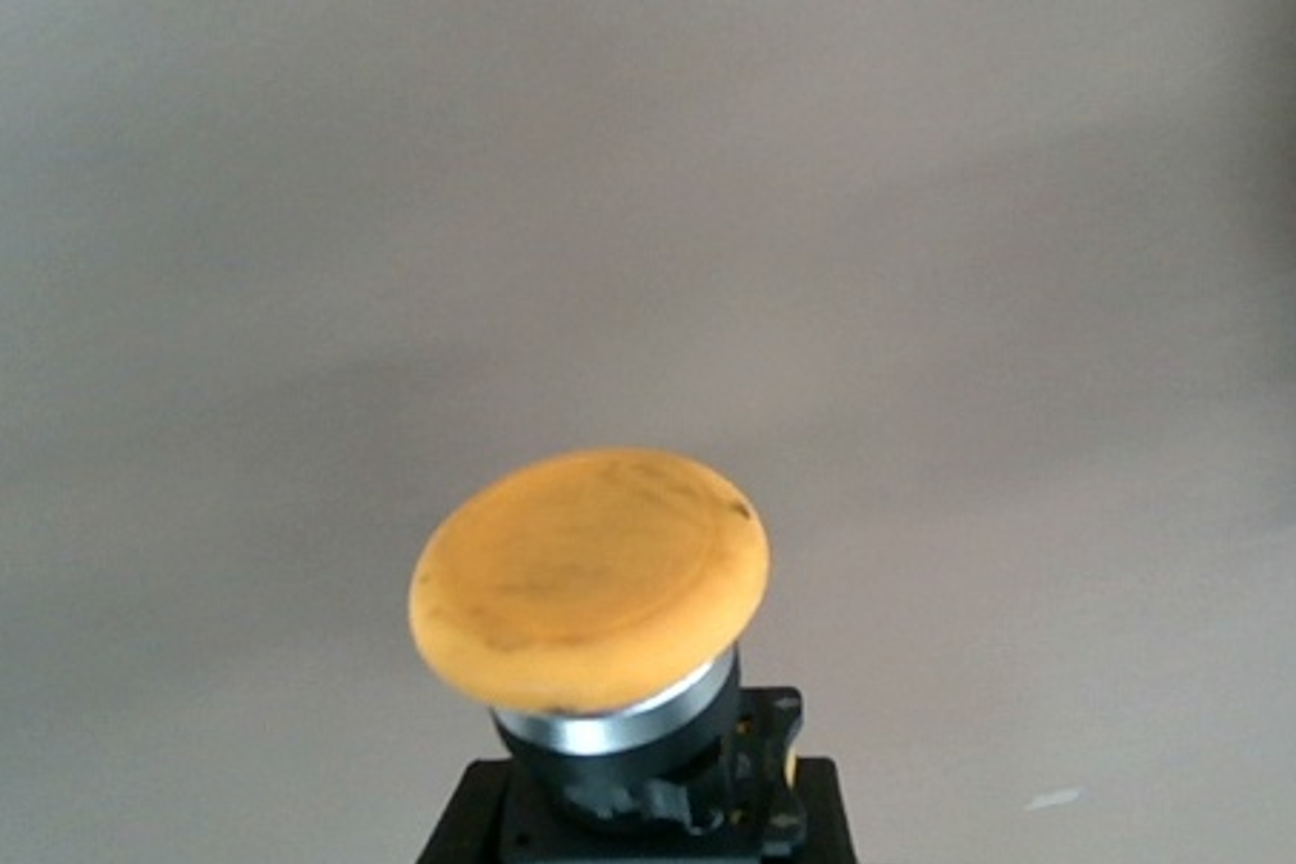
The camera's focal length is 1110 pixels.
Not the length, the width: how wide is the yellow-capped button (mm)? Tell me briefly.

37 millimeters

